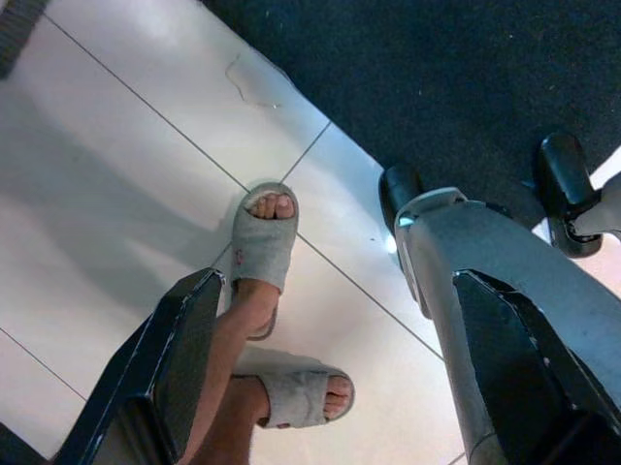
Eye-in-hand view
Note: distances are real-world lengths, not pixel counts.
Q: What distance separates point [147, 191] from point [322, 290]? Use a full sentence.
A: Point [147, 191] and point [322, 290] are 36.5 cm apart.
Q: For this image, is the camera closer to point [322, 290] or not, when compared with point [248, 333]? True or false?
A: false
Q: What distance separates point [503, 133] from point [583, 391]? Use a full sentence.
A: The Euclidean distance from point [503, 133] to point [583, 391] measures 60.3 cm.
